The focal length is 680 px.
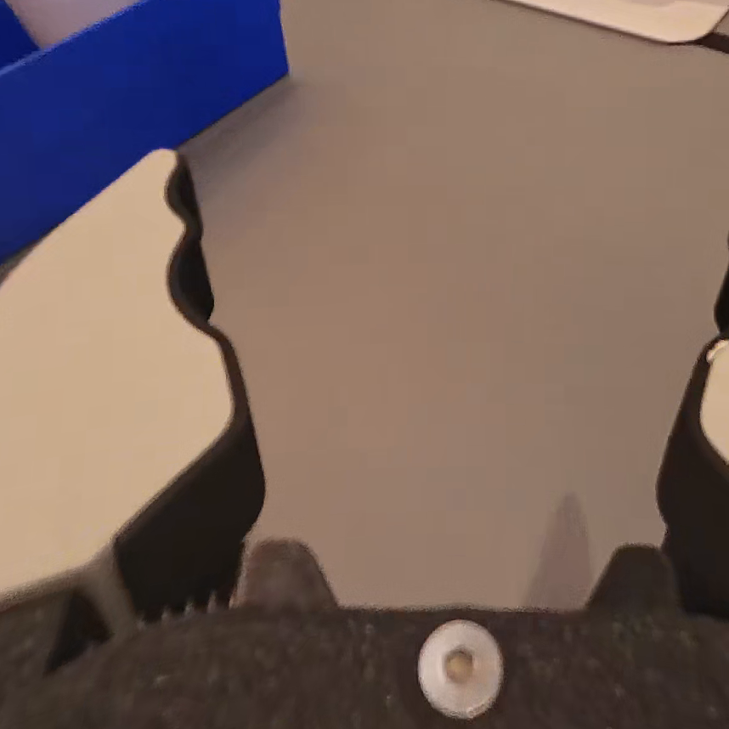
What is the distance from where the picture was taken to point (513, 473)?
287 millimetres

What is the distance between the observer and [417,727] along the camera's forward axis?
0.176 ft

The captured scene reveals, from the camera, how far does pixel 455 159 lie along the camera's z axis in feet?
1.29

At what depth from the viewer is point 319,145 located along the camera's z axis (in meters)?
0.42

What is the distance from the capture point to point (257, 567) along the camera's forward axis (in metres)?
0.07

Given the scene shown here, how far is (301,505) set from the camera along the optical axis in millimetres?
299

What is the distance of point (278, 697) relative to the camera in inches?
2.20

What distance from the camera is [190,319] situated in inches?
3.91
